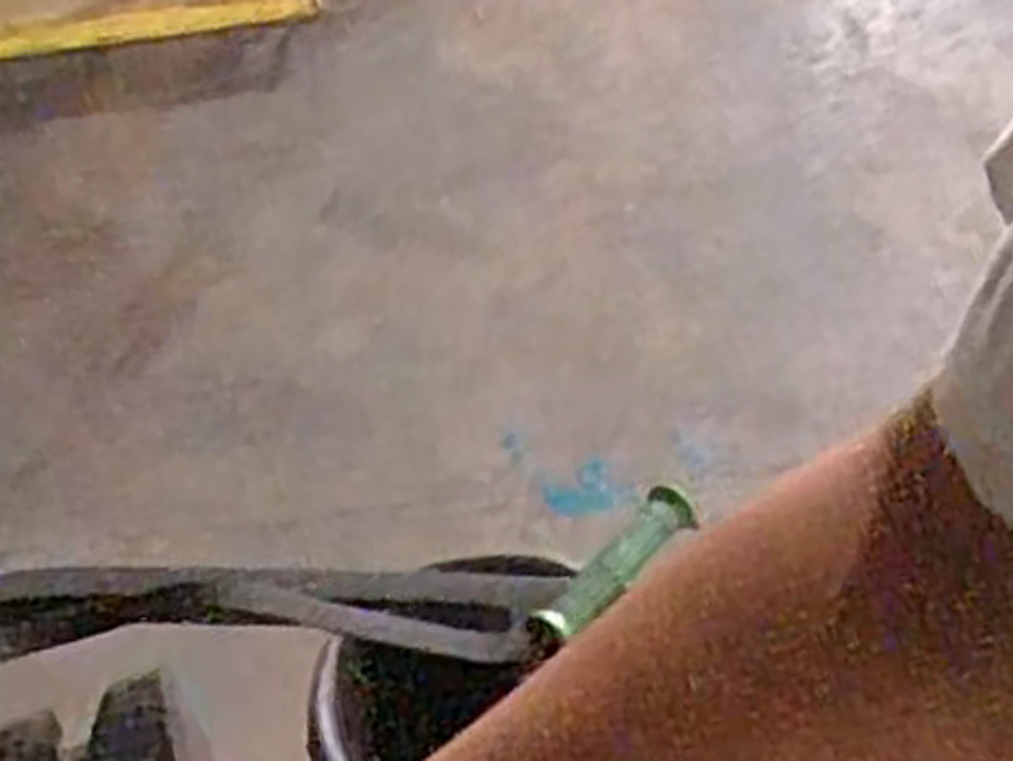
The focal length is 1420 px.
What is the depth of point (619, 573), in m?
0.474
